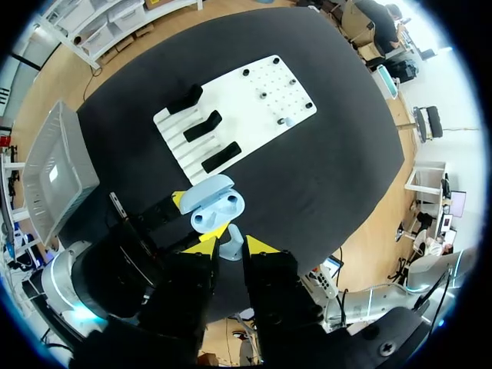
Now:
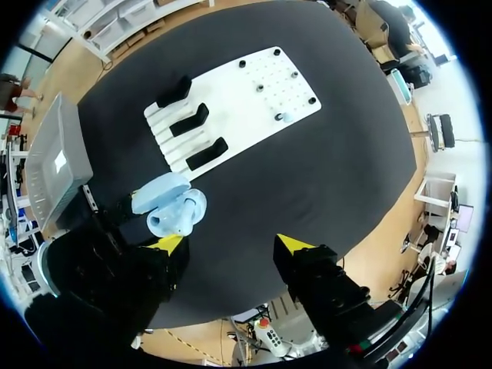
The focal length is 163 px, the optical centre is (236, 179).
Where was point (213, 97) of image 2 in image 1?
[220, 104]
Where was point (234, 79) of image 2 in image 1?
[239, 87]
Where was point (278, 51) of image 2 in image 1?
[277, 59]
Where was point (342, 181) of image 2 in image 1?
[337, 175]
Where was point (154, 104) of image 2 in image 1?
[164, 110]
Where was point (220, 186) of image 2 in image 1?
hidden
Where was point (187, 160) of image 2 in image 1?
[202, 163]
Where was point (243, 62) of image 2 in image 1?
[246, 71]
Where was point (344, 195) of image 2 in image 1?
[340, 188]
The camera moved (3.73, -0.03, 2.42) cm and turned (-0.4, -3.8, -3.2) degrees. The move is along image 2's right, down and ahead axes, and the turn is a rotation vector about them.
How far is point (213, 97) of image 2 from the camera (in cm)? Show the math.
Same point in image 1: (220, 104)
Lens distortion: too large to triangulate
Estimated depth ≈ 24.9 cm
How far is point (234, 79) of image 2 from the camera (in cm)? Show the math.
Same point in image 1: (239, 87)
Lens distortion: too large to triangulate
Estimated depth ≈ 24.7 cm
